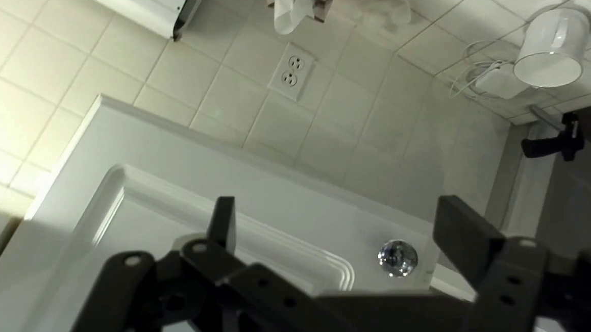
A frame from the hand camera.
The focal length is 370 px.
Q1. Could you tell me whether the round metal knob seen at (397, 255) would fit into a gap 0.062 m wide?
A: No B: Yes
A1. B

